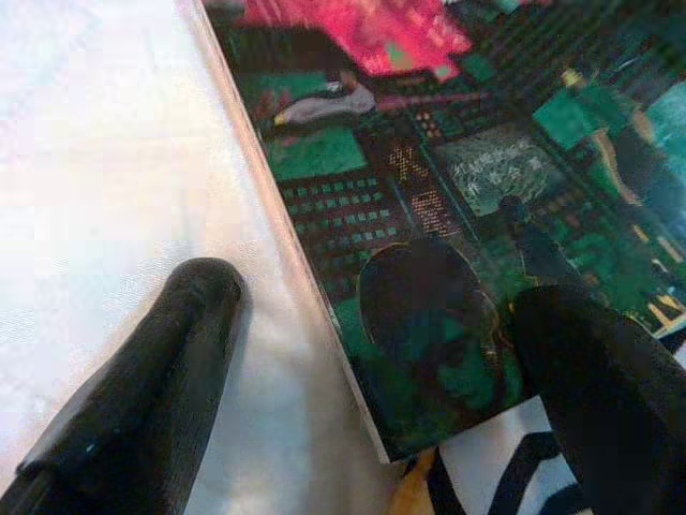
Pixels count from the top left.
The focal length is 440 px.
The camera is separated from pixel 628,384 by 6.4 cm.
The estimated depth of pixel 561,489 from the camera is 9.3 cm.
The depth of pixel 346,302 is 9.9 cm.
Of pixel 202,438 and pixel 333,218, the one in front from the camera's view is pixel 202,438.
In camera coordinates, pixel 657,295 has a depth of 11.2 cm.
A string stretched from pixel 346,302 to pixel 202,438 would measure 4.0 cm.
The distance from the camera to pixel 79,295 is 9.9 cm.
